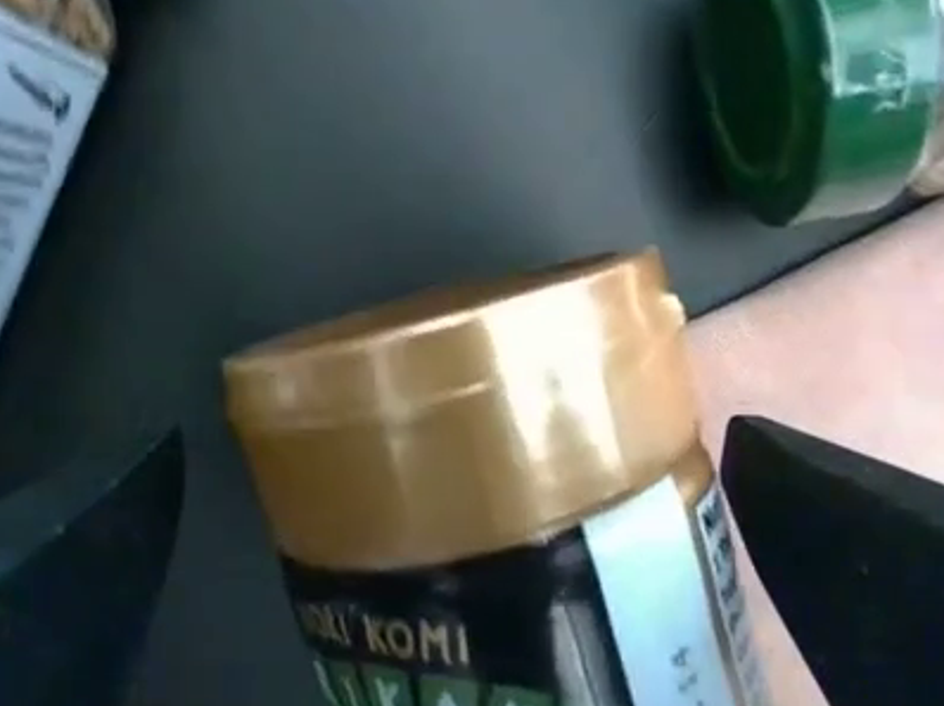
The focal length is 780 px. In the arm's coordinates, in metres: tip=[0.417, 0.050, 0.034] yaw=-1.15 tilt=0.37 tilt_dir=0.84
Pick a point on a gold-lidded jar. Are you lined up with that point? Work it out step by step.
Gold-lidded jar: at (513, 522)
Where the gripper would land: (451, 461)
Offset right in the picture: about 0.009 m
Offset up in the picture: about -0.001 m
Picture right, in the arm's axes = (cos(yaw), sin(yaw)) = (cos(-1.15), sin(-1.15)) = (0.408, -0.913)
Picture up, in the arm's axes = (-sin(yaw), cos(yaw)) = (0.913, 0.408)
Move = offset right * picture right + offset up * picture up = 0.009 * (0.408, -0.913) + (-0.001) * (0.913, 0.408) = (0.003, -0.009) m
New position = tip + move = (0.417, 0.050) + (0.003, -0.009) = (0.420, 0.041) m
Distance to move = sqrt(0.003^2 + (-0.009)^2) = 0.009 m
Lined up (within 0.02 m)? 0.009 < 0.02, so yes
